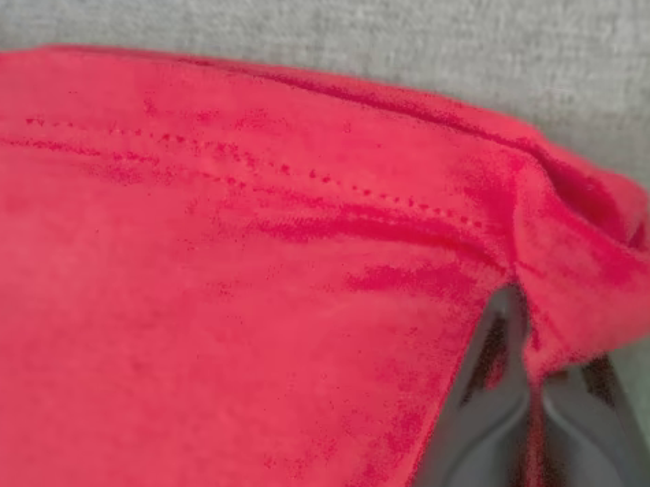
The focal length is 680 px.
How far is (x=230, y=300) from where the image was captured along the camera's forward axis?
122 millimetres

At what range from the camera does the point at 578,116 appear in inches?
3.94

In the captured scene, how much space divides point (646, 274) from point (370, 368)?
0.047 m

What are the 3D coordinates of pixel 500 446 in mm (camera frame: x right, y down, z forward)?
(19, 22, 71)

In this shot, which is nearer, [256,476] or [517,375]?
[517,375]

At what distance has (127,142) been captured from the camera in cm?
13.1

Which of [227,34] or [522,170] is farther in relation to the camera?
[227,34]

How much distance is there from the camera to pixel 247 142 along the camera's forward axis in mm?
121

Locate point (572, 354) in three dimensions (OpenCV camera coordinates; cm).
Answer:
(3.0, 1.4, 8.0)

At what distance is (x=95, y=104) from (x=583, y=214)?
3.47 inches

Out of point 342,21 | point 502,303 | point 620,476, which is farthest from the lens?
point 342,21

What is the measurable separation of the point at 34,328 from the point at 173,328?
27 mm

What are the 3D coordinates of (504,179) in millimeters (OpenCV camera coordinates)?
(27, -10, 102)

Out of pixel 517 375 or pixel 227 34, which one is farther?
pixel 227 34

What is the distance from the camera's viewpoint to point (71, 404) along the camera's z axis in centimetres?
13.4

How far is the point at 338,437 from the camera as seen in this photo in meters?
0.112

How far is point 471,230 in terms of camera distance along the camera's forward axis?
0.341 feet

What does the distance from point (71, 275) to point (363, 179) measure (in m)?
0.057

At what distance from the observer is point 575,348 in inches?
3.14

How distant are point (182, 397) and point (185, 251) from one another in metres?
0.025

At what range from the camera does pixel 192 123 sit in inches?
4.96

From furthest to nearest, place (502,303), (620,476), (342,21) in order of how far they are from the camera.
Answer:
1. (342,21)
2. (502,303)
3. (620,476)
